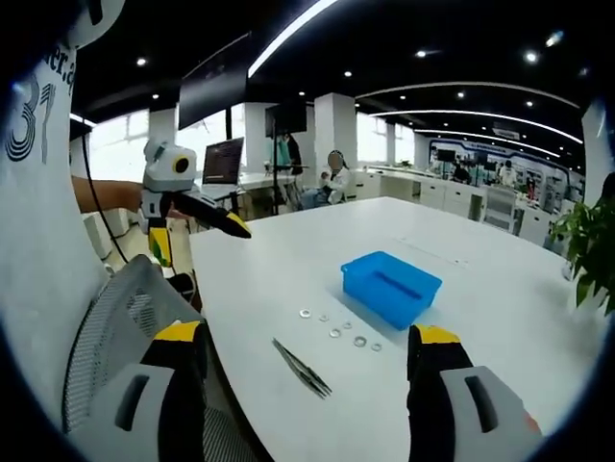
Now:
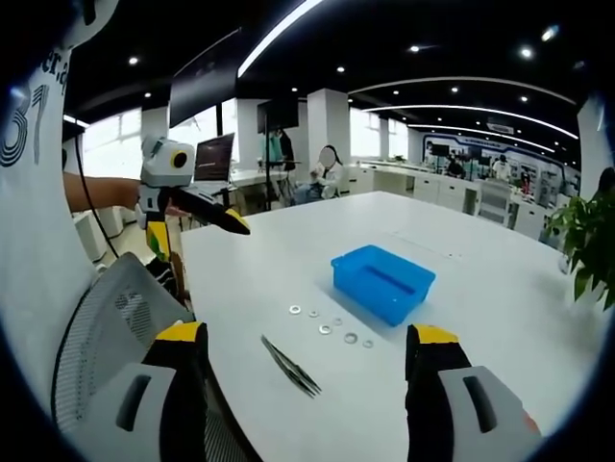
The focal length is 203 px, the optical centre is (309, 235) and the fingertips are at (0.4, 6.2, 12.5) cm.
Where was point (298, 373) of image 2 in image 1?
[310, 374]
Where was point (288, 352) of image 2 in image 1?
[299, 355]
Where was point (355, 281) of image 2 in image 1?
[364, 286]
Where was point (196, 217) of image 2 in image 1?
[199, 220]
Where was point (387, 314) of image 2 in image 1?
[395, 318]
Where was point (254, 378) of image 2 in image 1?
[265, 380]
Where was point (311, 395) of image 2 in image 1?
[322, 396]
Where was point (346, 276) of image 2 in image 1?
[356, 281]
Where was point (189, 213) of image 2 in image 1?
[192, 217]
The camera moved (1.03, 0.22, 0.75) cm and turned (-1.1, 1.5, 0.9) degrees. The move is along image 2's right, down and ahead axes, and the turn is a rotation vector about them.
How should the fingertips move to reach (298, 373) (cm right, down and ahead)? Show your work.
Same point in image 1: (310, 374)
Lens distortion: too large to triangulate
Depth by eye ≈ 21.5 cm
Right of the camera ≈ -1.3 cm
Down from the camera ≈ 17.4 cm
Offset = (right, down, depth) - fingertips = (-1.3, 17.4, 21.5) - (0.4, 6.2, 12.5) = (-1.7, 11.2, 9.0) cm
Between the fingers? no
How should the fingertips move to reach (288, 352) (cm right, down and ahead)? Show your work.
Same point in image 1: (299, 355)
Lens distortion: too large to triangulate
Depth by eye ≈ 24.6 cm
Right of the camera ≈ -2.8 cm
Down from the camera ≈ 16.1 cm
Offset = (right, down, depth) - fingertips = (-2.8, 16.1, 24.6) - (0.4, 6.2, 12.5) = (-3.2, 9.9, 12.1) cm
Between the fingers? no
